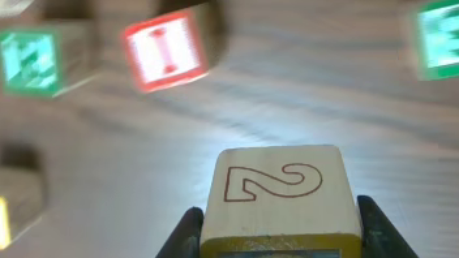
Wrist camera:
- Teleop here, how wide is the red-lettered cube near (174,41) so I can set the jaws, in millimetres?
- 30 mm
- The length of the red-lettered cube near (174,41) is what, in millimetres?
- 43 mm
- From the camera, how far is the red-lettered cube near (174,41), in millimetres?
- 180 mm
